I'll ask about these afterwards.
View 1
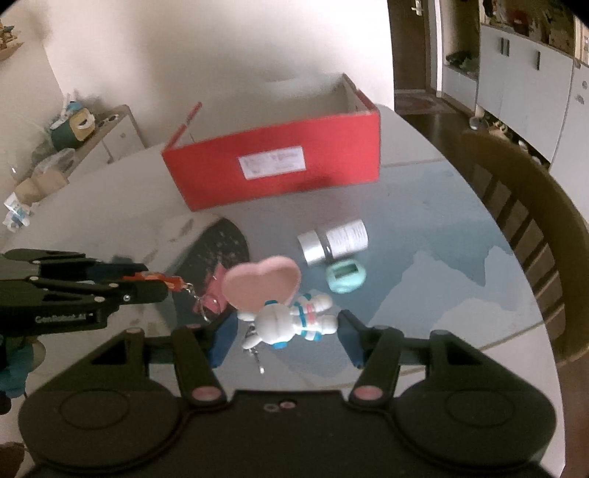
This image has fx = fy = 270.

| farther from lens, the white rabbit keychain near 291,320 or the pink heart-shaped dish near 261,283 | pink heart-shaped dish |
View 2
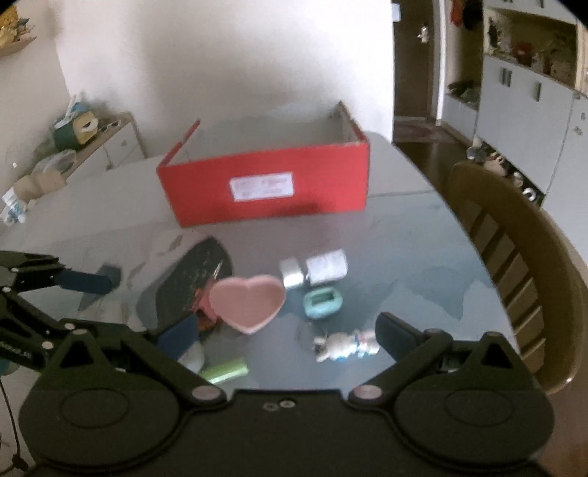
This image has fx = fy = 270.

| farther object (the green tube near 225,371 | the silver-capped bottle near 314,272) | silver-capped bottle |
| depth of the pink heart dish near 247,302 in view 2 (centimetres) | 25.1 |
